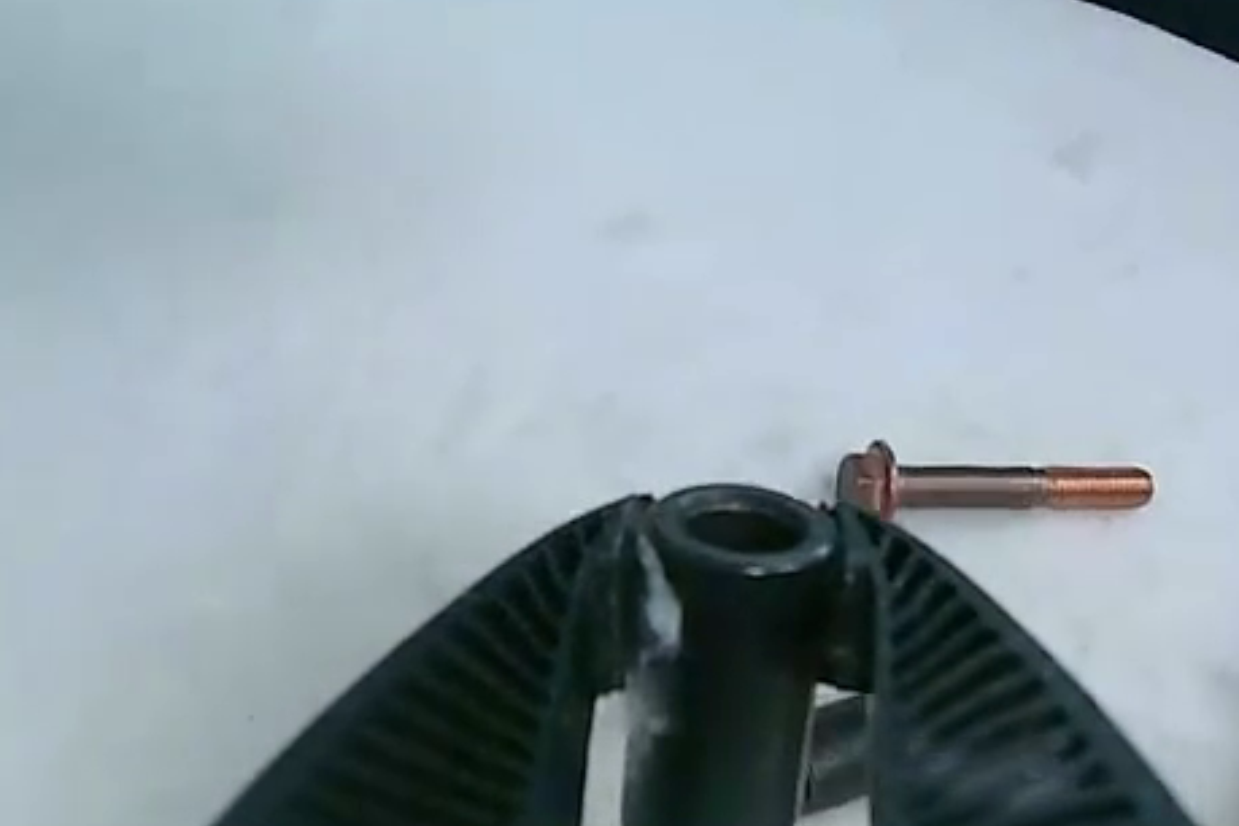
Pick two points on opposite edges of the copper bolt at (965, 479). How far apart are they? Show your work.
Actual size ≈ 7.3 cm
Edge pixels: (838, 479), (1151, 479)
Apparent size = 1151 − 838 = 313 px
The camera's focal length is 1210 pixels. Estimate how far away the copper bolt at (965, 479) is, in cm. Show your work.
Distance = focal length × actual size ÷ apparent size = 1210 × 7.3 ÷ 313 = 28.2 cm
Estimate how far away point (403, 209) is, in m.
0.328
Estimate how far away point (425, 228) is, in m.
0.324
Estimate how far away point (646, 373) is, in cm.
29.5
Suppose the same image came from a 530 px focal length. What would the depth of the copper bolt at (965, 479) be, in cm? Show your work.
Distance = focal length × actual size ÷ apparent size = 530 × 7.3 ÷ 313 = 12.4 cm
